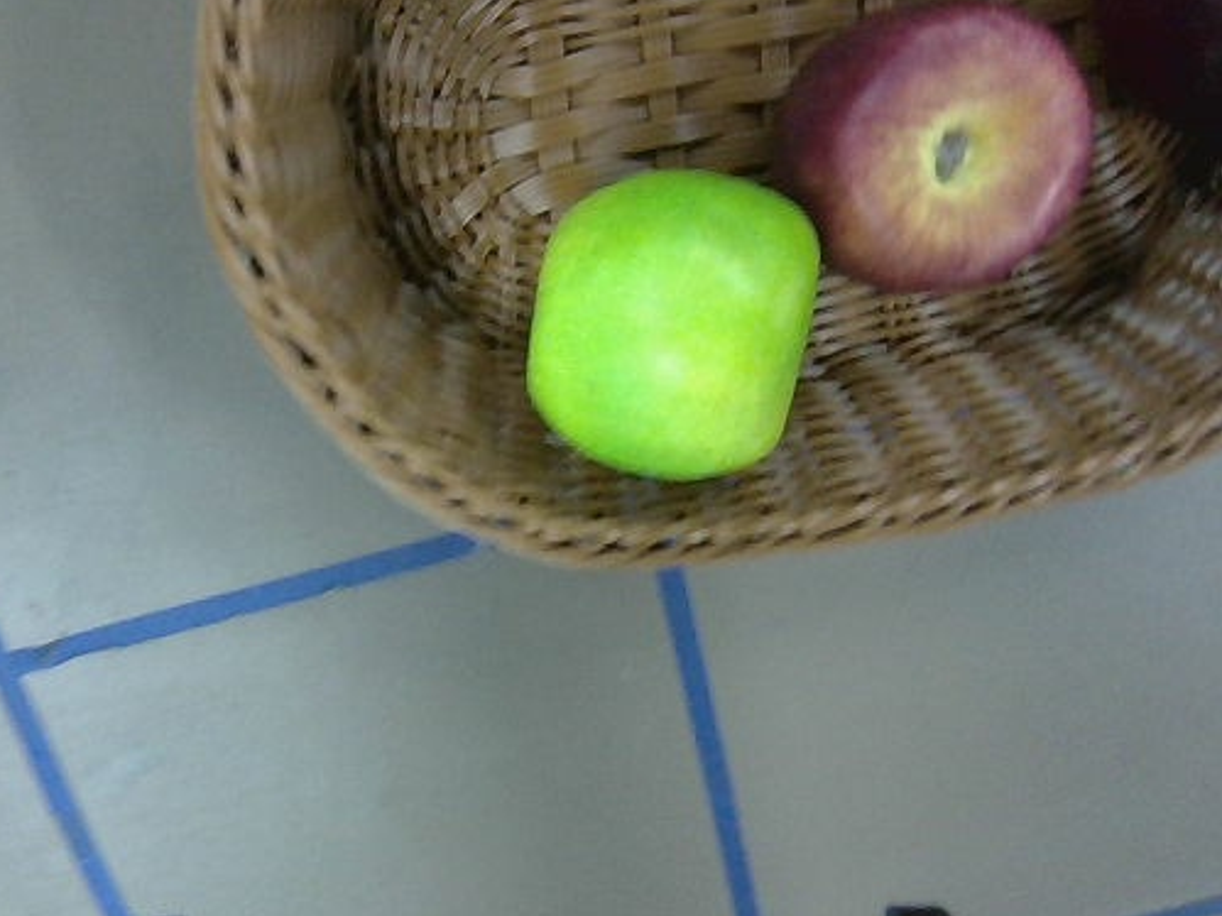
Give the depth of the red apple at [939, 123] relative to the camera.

That's 27.2 cm.

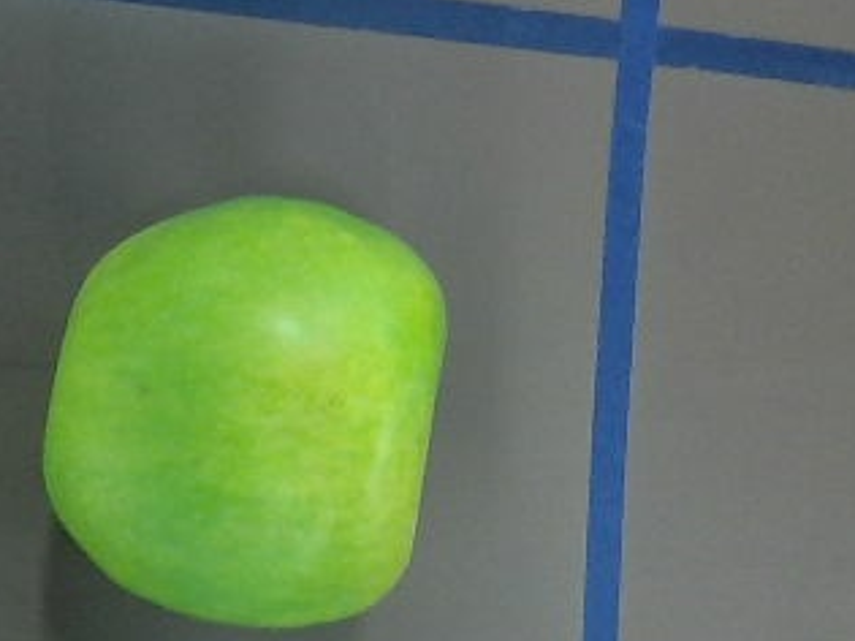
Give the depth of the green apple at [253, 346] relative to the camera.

That's 21.1 cm.

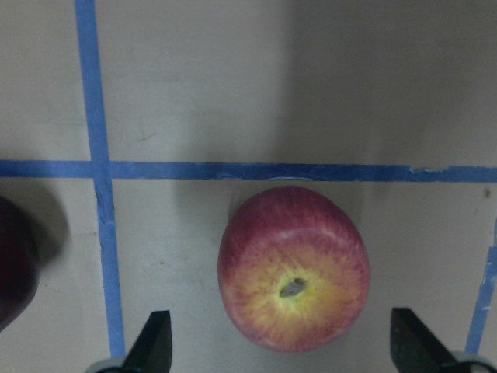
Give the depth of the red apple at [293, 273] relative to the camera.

That's 15.6 cm.

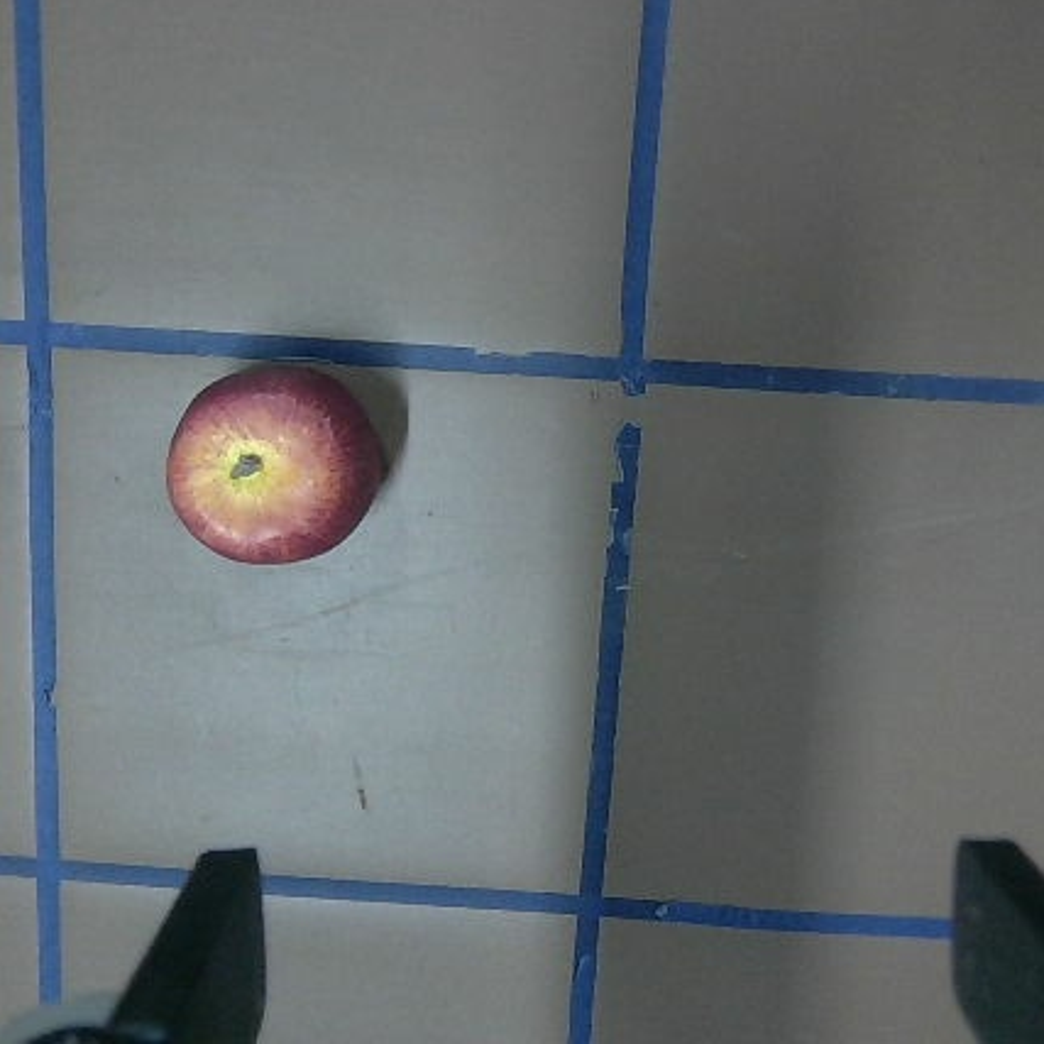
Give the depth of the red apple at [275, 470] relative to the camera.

That's 40.2 cm.

